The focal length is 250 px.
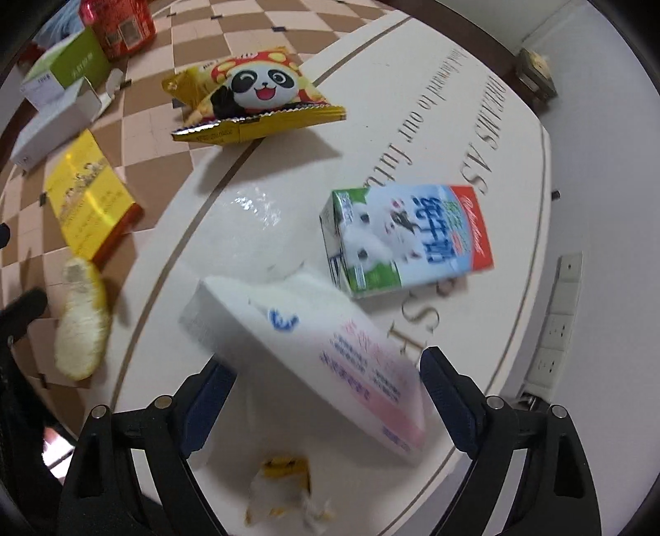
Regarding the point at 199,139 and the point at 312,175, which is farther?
the point at 312,175

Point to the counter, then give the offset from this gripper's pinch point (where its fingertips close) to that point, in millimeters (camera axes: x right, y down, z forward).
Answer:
(413, 124), offset (57, -144, 17)

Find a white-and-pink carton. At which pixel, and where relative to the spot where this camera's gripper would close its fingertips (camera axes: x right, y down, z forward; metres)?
(314, 355), offset (-0.007, -0.008, -0.036)

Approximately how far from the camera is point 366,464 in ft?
0.414

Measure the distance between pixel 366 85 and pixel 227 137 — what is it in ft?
0.359

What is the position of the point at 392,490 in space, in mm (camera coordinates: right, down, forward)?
(45, 147, 128)

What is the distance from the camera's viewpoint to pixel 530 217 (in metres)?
0.162

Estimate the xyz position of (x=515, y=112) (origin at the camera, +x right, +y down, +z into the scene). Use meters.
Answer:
(0.204, -0.183, 0.176)

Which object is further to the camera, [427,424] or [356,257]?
[427,424]

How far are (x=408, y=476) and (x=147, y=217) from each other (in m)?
0.232

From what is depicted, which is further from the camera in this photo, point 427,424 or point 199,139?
point 427,424

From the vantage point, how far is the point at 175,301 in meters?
0.114

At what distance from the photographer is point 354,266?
9.6 cm

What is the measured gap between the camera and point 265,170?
0.414 ft

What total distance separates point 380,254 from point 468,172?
0.384 feet

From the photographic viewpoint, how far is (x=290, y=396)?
0.122 meters

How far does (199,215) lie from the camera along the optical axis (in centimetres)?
11.9

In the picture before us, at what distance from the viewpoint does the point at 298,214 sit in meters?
0.128

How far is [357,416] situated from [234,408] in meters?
0.065
